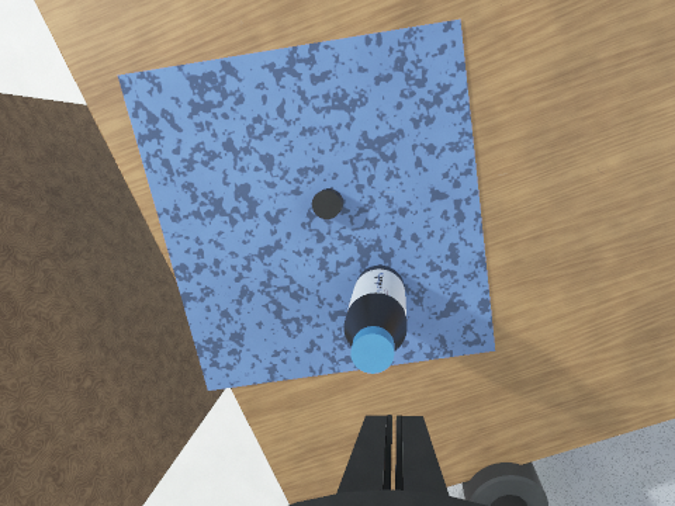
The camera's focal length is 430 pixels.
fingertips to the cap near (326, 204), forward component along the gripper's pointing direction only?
0.287 meters

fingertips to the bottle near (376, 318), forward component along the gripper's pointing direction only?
0.191 meters

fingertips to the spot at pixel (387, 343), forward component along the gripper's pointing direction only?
0.168 meters

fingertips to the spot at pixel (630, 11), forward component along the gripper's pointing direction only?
0.304 meters

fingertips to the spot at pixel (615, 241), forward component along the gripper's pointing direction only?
0.311 meters

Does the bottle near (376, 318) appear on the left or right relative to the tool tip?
left

